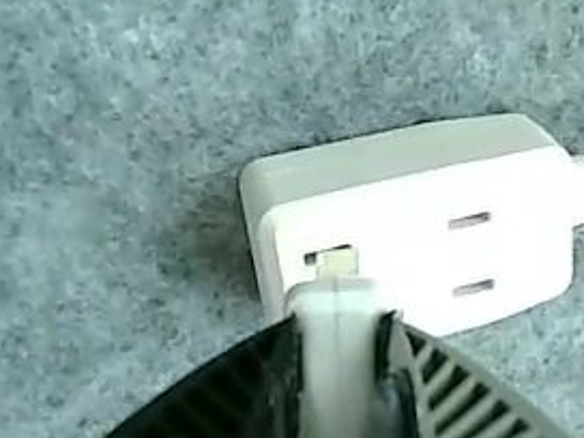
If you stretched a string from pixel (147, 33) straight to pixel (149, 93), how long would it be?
0.009 m.
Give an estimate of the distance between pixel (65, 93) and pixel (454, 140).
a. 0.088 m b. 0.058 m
b. 0.058 m
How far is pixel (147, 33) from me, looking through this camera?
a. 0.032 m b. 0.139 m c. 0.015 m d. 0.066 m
b. 0.139 m
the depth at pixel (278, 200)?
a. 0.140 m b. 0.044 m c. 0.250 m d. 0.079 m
a. 0.140 m
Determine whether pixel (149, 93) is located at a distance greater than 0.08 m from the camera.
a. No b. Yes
b. Yes
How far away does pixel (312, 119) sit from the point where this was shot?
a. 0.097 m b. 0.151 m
b. 0.151 m
